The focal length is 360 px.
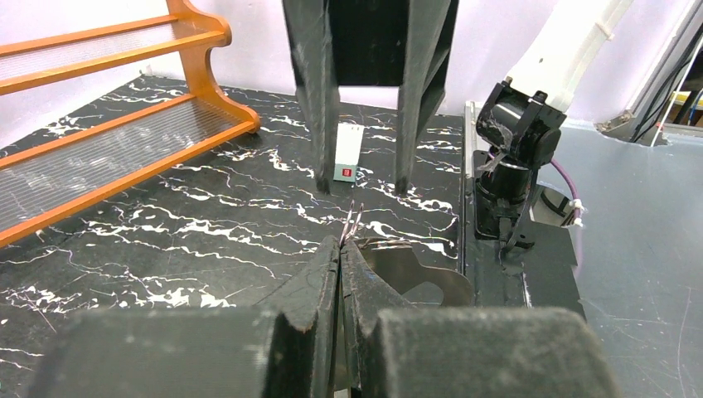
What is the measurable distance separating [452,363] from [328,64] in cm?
13.0

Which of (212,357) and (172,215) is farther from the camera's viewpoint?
(172,215)

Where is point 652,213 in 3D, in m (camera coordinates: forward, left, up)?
(0.483, -0.420, -0.015)

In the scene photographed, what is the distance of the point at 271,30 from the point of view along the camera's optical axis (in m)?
0.708

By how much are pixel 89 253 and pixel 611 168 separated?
740mm

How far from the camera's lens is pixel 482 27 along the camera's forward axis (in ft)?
2.058

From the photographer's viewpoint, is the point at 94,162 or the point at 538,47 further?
the point at 94,162

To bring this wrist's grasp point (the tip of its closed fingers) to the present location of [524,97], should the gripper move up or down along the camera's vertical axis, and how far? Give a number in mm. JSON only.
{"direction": "up", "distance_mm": 136}

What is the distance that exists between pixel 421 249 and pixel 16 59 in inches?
21.68

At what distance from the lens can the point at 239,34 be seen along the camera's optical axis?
2.390ft

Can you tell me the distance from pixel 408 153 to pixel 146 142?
557mm

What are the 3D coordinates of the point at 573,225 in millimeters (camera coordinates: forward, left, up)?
(458, -294, -30)

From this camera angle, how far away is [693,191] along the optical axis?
1.722 ft

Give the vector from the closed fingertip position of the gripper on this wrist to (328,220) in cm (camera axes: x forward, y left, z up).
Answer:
(30.3, 1.8, -0.5)

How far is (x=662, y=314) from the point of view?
0.361m

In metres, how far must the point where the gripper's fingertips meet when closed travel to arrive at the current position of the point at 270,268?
0.261

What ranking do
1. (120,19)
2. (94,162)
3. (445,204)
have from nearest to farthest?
(445,204) → (94,162) → (120,19)

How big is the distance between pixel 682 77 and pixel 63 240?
3.030 ft

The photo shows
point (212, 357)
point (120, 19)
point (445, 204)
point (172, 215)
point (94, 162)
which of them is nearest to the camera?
point (212, 357)

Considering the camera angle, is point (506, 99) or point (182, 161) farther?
point (182, 161)

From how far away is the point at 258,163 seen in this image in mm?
544

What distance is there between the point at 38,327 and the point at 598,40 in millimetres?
618

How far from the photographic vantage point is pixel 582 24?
35.9cm

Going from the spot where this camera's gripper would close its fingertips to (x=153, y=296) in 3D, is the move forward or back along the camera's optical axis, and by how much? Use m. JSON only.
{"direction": "forward", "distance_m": 0.209}

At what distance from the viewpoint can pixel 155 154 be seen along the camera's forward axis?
0.546 metres

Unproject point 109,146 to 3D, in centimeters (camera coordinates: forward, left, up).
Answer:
(55.7, 37.0, 8.8)

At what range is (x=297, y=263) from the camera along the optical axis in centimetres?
39.9
